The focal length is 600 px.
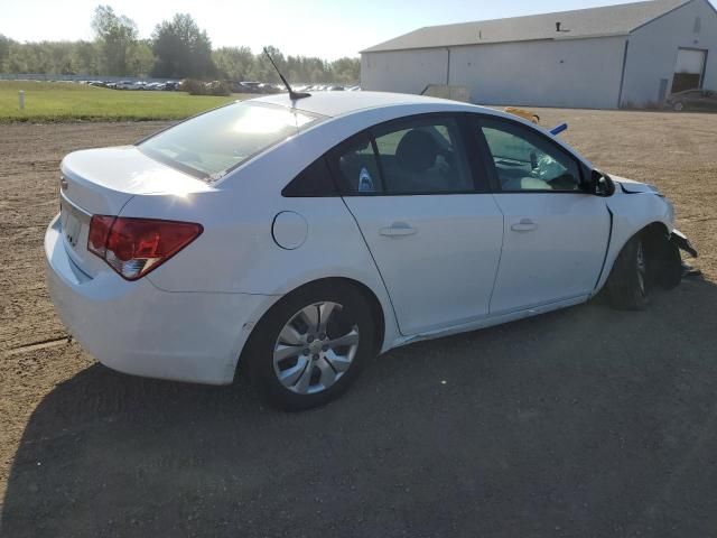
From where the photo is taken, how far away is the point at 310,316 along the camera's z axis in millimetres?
3113

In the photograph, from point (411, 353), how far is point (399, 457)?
1.17m

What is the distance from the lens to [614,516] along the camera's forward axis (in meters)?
2.59

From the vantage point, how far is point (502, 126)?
3861 mm

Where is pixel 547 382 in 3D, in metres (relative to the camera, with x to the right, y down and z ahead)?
(1.16, 0.70, 3.70)

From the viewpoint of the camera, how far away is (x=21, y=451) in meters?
2.88

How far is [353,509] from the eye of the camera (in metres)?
2.59

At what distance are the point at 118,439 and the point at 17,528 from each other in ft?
2.11

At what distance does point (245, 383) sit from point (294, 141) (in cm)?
145

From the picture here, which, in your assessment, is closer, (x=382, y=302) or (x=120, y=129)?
(x=382, y=302)

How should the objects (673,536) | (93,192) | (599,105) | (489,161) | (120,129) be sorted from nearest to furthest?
(673,536) → (93,192) → (489,161) → (120,129) → (599,105)

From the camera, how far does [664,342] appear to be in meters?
4.29

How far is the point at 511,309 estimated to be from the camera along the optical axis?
398 centimetres

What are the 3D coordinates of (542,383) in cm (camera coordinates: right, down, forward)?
(113, 71, 368)

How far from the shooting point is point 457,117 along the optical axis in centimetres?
369

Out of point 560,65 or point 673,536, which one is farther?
point 560,65

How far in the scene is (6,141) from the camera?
46.8 feet

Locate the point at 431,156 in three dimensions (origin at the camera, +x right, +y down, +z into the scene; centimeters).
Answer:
(44, -68, 361)

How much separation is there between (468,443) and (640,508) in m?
0.82

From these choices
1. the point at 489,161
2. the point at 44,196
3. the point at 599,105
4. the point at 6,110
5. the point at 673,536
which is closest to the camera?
the point at 673,536

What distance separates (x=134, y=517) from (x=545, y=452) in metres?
1.95

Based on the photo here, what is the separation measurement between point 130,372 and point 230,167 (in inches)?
43.8

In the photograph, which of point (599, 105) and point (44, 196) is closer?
point (44, 196)
